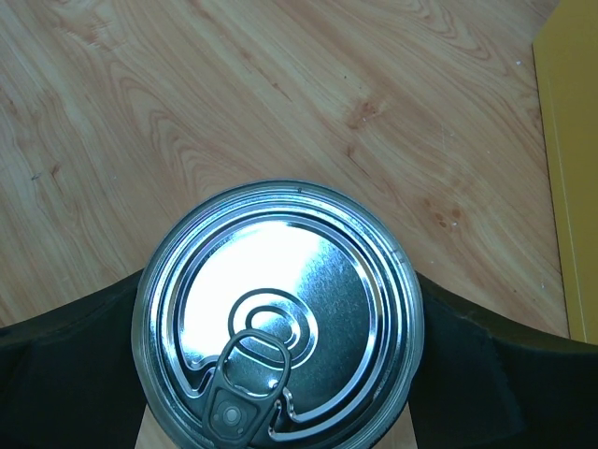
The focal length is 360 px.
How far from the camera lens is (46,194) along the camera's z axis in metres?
0.250

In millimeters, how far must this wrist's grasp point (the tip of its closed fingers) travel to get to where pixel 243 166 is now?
116

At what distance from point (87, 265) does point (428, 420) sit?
21.6cm

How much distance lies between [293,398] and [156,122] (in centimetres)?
22.6

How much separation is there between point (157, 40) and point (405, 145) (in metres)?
0.211

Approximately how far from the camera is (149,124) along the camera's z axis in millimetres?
263

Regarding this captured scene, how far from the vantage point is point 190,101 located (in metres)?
0.267

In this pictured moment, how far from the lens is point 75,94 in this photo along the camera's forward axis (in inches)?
10.88

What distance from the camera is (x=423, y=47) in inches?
10.52

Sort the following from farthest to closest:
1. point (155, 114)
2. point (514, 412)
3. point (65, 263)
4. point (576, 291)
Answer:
point (155, 114) → point (65, 263) → point (576, 291) → point (514, 412)

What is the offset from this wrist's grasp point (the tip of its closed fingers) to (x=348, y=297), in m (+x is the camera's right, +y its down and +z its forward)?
(0.022, 0.003, -0.042)

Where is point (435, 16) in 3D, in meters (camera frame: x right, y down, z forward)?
(0.107, -0.157, 0.276)

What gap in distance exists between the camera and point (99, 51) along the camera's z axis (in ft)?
0.946

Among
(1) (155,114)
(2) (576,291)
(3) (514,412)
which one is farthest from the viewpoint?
(1) (155,114)

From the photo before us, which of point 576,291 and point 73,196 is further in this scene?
point 73,196

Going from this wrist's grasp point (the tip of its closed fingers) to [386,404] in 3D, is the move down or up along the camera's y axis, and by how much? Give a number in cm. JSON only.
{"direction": "down", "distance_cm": 2.9}

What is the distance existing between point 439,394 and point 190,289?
77 millimetres

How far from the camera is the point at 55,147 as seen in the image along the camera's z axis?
0.861ft

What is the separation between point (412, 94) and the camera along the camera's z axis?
0.255 m

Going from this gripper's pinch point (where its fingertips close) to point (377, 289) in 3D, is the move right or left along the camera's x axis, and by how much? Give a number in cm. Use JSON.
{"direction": "right", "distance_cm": 3.0}

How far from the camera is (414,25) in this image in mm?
274

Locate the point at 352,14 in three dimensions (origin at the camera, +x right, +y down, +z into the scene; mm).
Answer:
(44, -162, 282)

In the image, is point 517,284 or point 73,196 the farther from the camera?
point 73,196

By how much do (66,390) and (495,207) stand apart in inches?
9.12

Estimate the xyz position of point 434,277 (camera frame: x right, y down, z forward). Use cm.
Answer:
(8.2, 3.3, 21.4)

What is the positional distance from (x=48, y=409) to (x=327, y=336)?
2.69 inches

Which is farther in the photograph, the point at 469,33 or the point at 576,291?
the point at 469,33
